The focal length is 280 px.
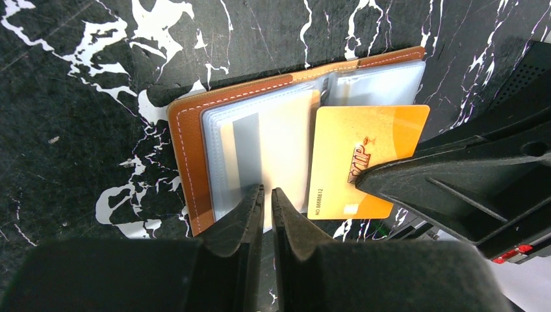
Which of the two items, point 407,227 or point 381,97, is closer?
point 381,97

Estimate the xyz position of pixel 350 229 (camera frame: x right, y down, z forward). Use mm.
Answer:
(78, 69, 273)

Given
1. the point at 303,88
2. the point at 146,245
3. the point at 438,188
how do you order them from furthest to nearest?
the point at 438,188
the point at 303,88
the point at 146,245

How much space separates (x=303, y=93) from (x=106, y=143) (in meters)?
0.086

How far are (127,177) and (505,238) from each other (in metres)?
0.196

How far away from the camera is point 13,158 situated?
91mm

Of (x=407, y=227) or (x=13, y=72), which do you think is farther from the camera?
(x=407, y=227)

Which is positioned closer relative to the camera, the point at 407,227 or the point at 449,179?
the point at 449,179

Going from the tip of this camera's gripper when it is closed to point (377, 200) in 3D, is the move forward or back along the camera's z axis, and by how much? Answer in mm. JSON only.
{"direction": "forward", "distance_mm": 26}

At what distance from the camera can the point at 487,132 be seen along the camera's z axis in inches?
5.71

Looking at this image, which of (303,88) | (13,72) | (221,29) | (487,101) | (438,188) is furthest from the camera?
(487,101)

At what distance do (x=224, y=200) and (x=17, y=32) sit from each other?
3.79 inches

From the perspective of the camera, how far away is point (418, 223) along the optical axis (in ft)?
1.270

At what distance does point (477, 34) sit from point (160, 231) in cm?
25.6

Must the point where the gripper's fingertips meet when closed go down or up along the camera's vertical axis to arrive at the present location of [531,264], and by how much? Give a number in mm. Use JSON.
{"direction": "down", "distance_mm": 183}

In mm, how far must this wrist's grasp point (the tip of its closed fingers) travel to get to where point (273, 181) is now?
7

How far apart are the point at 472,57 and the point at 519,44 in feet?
0.269

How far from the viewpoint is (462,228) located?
16.7 centimetres

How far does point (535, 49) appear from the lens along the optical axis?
0.896 feet

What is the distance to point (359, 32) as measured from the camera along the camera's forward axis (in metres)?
0.143

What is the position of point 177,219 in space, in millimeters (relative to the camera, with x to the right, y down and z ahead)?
(-48, 31, 144)

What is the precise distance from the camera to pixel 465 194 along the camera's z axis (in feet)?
0.500

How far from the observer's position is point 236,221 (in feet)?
0.312

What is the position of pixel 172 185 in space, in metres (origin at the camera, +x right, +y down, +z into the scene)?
(-0.046, 0.013, 0.131)

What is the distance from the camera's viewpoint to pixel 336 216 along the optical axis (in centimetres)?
18.6

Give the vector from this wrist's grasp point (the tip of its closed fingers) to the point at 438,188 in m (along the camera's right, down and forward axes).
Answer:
(0.097, -0.001, 0.007)

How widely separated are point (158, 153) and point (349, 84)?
0.098m
